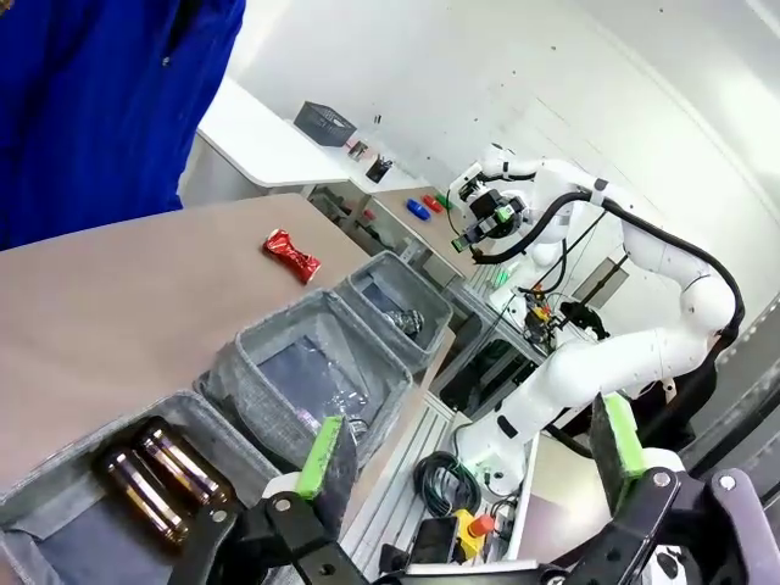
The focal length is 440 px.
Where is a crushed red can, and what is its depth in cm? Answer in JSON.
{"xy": [305, 265], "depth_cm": 87.4}
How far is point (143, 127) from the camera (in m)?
0.589
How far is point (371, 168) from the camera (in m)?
2.416
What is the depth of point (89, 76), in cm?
45.4
